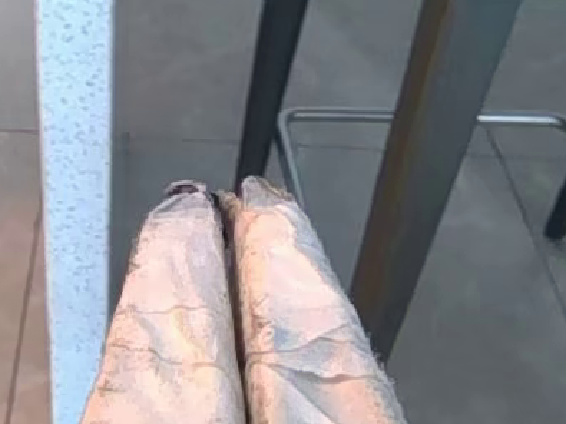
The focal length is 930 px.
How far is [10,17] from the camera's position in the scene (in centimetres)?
138.9

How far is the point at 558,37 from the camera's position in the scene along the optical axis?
1.538m

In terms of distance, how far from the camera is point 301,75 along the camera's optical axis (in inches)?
54.25

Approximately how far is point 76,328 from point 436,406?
1.504 ft

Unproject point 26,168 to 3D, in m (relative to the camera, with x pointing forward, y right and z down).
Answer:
(1.123, -0.316, -0.054)

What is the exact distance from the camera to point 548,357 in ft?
3.326

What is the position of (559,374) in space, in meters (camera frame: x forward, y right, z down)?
(0.998, 0.278, 0.168)

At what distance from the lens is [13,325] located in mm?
927

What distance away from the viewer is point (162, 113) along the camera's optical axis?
1260 mm

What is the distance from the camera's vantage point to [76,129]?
1.629ft

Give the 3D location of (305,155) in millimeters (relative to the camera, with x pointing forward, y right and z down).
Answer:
(1219, 25, -71)

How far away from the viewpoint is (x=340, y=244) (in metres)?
1.117

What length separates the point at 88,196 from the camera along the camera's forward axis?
1.732 feet
